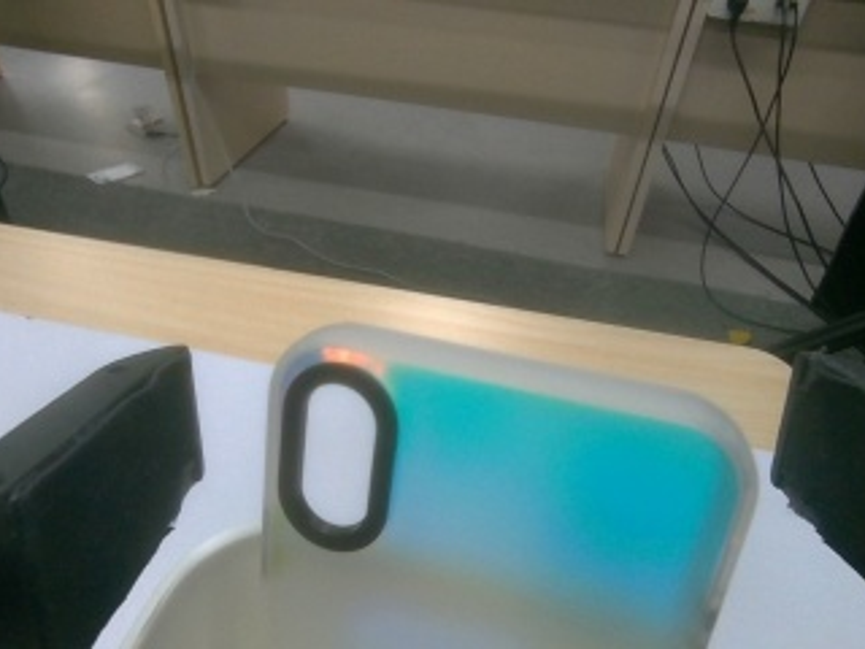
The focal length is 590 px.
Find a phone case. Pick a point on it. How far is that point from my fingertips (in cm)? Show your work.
Where the fingertips would meet: pixel (476, 359), depth ≈ 11.2 cm
Phone case: pixel (550, 488), depth ≈ 8.9 cm
Ahead = object depth - fingertip depth = 8.9 - 11.2 = -2.3 cm
Right of the fingertips ≈ 0.9 cm
Down from the fingertips ≈ 1.8 cm
Total distance = √(ahead² + right² + down²) = √((-2.3)² + 0.9² + 1.8²) = 3.1 cm
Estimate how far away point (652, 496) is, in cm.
8.6
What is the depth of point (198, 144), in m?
1.611
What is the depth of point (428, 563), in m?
0.098
